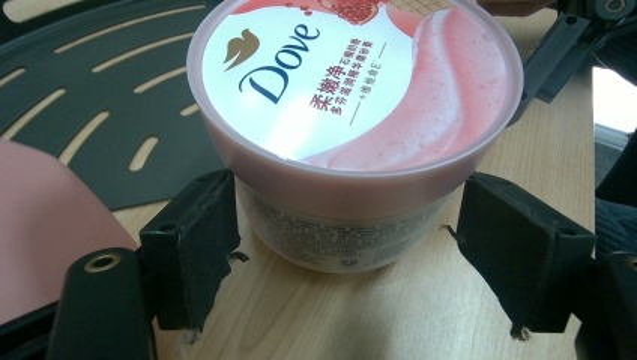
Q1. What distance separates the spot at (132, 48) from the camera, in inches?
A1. 9.3 in

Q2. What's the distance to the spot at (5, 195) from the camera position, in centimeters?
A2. 7.5 cm

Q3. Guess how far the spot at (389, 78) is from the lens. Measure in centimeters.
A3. 8.1 cm

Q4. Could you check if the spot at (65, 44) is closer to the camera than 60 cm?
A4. yes

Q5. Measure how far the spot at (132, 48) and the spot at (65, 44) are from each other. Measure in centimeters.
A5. 5.0 cm

